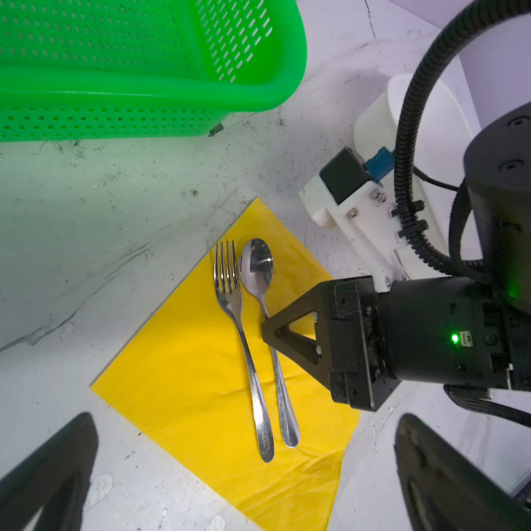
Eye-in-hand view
How far left/right must the TCP travel to sit in line with the fork? (in metres)
Answer:
0.017 meters left
pointing line of jaws within 0.044 meters of the yellow napkin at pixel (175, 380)
(yes/no)
Answer:
No
Lateral offset, tool tip to the spoon? (in metres)
Answer:
0.008 meters right
Tell me how much farther the gripper must advance to line up with the fork. (in metres)
Answer:
0.163 meters
How much further along its pointing direction must the tool tip go to reach the level of the yellow napkin? (in metres)
Answer:
0.097 meters
how far in front of the tool tip is the spoon, along the approach
(in metres)
Answer:
0.166 meters
